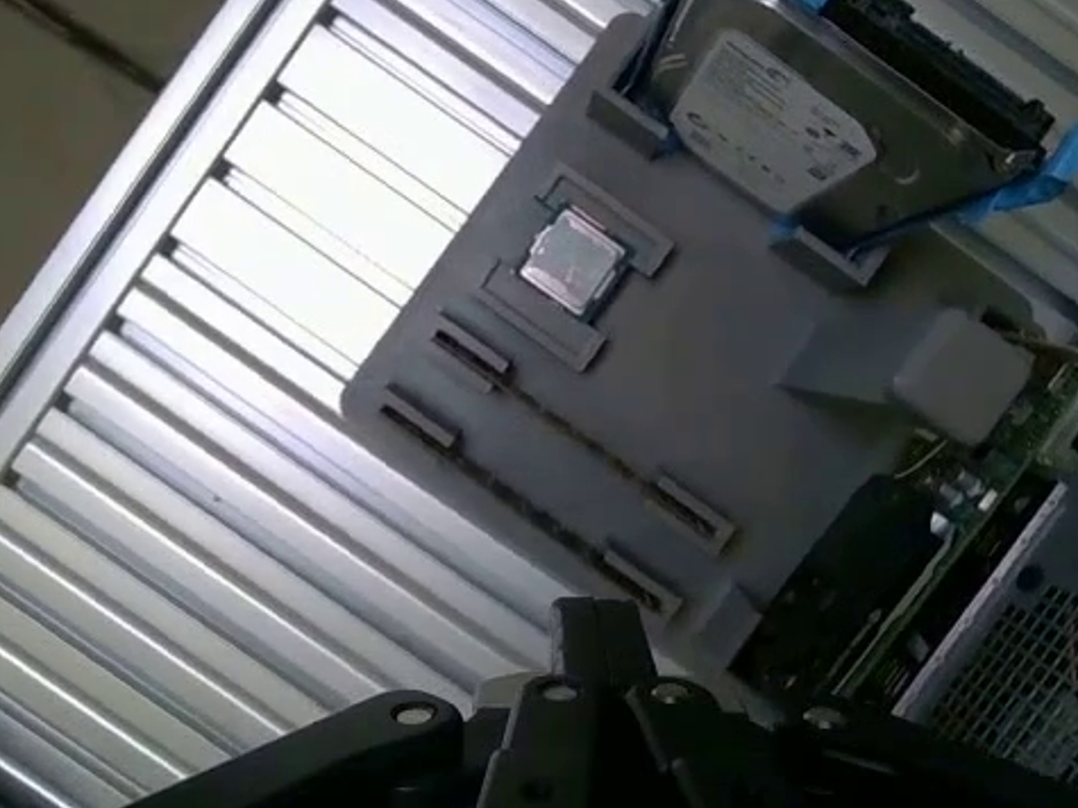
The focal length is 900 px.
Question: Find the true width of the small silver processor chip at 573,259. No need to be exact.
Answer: approximately 4 centimetres

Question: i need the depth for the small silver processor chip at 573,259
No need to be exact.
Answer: approximately 36 centimetres

